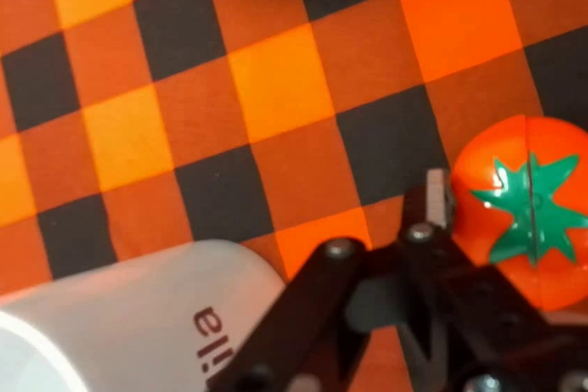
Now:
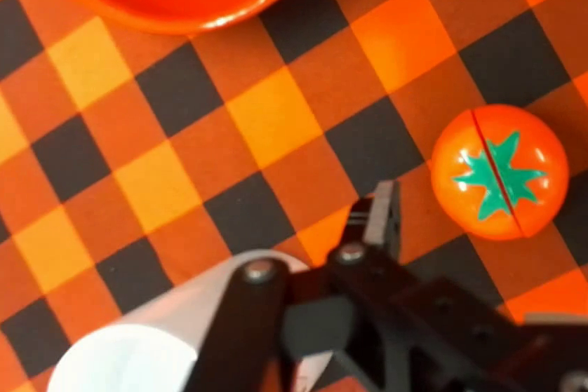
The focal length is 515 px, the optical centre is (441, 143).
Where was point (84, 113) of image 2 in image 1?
[67, 32]
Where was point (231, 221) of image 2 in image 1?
[202, 198]
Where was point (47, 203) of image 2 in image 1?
[2, 129]
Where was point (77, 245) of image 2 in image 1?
[23, 186]
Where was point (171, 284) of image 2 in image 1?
[115, 258]
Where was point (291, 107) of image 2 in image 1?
[304, 75]
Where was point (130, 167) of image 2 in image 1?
[103, 108]
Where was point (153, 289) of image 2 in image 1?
[95, 258]
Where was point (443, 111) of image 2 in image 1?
[488, 118]
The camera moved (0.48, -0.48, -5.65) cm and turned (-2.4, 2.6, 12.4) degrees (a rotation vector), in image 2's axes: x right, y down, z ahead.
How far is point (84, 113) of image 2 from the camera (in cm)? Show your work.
Same point in image 1: (67, 32)
Lens distortion: small
Without the rotation = (67, 32) rotated by (2.4, -2.6, -12.4) degrees = (9, 94)
Parallax in x = 9 - 84 = -75 px
Pixels from centre = 9 - 441 = -432 px
Depth = (focal length * move right - pixels from centre * move ahead) / parallax = (515 * 0.48 - (-432) * (-5.65)) / (-75) = (247.2 - 2440.8) / (-75) = -2193.6 / (-75) = 29.2 cm
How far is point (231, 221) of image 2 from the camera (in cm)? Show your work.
Same point in image 1: (202, 198)
Lens distortion: small
Without the rotation = (202, 198) rotated by (2.4, -2.6, -12.4) degrees = (190, 231)
Parallax in x = 190 - 231 = -41 px
Pixels from centre = 190 - 441 = -251 px
Depth = (focal length * move right - pixels from centre * move ahead) / parallax = (515 * 0.48 - (-251) * (-5.65)) / (-41) = (247.2 - 1418.15) / (-41) = -1170.95 / (-41) = 28.6 cm
